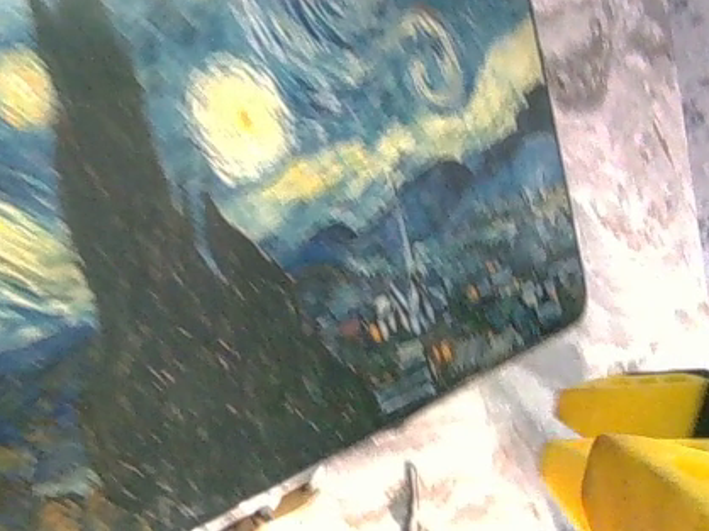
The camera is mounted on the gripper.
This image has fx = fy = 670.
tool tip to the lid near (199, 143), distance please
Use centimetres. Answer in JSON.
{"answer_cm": 8.3}
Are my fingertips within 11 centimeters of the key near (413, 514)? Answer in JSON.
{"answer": false}
